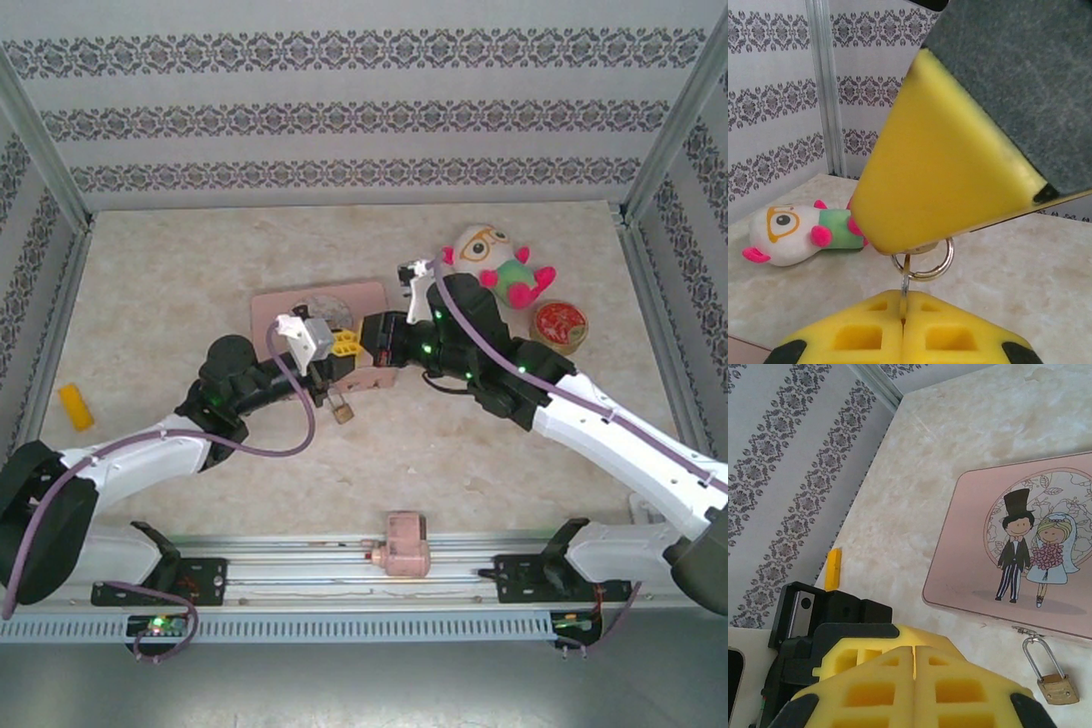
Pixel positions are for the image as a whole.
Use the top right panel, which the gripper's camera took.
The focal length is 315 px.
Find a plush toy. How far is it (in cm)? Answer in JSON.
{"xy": [792, 233], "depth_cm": 45.2}
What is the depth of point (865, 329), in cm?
7.1
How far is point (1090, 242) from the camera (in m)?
0.522
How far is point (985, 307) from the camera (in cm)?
40.4
